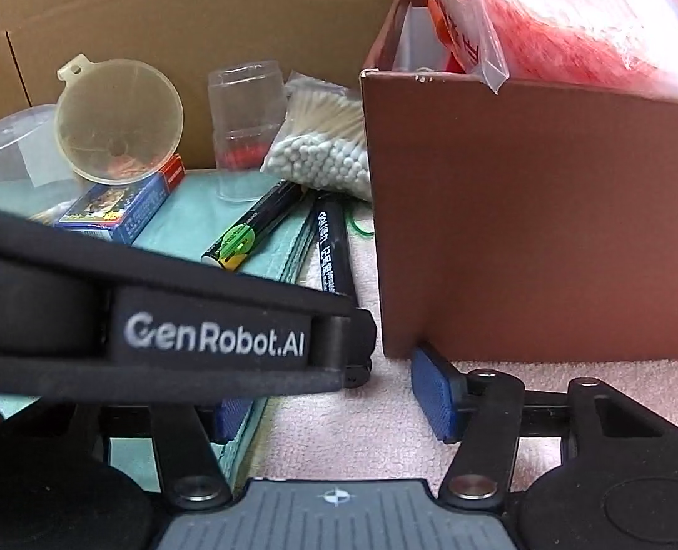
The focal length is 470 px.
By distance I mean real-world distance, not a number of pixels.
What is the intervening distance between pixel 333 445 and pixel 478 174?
0.097 meters

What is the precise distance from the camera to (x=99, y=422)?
0.248 feet

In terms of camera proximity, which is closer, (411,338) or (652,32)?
(652,32)

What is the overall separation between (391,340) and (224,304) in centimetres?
11.1

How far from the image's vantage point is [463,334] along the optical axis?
156 millimetres

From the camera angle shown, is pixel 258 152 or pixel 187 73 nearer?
pixel 258 152

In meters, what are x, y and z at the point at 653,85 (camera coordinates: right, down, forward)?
(0.073, -0.042, 0.083)

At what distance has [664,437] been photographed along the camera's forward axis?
0.063 meters

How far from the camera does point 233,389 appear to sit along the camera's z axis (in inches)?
2.48

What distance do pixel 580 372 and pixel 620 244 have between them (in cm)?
5.9

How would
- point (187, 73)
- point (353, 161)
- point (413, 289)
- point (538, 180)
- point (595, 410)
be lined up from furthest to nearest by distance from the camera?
1. point (187, 73)
2. point (353, 161)
3. point (413, 289)
4. point (538, 180)
5. point (595, 410)

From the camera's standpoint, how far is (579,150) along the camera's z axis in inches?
3.92

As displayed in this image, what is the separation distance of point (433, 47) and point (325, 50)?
7.2 cm

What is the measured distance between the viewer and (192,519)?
5.3cm

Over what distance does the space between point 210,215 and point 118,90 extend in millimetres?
116

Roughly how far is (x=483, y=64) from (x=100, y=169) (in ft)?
0.890

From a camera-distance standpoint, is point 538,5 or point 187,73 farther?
point 187,73

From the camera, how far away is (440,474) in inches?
5.27

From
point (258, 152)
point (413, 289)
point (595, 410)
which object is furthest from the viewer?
point (258, 152)

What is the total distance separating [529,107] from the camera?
95 millimetres

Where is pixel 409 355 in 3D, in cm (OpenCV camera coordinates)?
(2.6, 3.0, 16.9)

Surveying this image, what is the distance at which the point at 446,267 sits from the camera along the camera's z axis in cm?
13.5

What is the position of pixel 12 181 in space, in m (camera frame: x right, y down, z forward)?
(-0.212, -0.057, 0.244)
